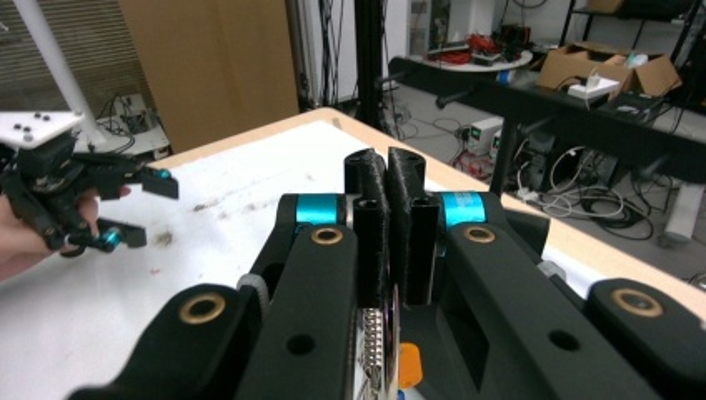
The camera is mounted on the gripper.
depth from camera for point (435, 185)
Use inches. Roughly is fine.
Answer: Its depth is about 20 inches.
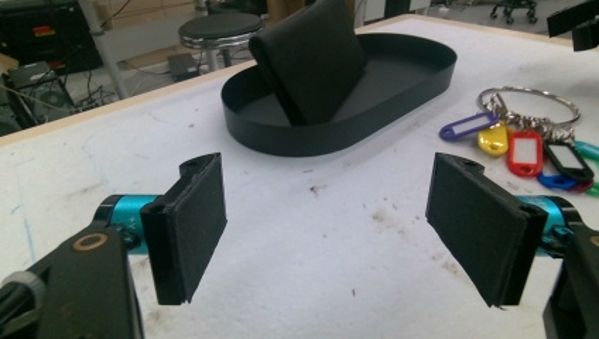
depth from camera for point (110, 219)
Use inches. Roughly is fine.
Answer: Its depth is about 3 inches.
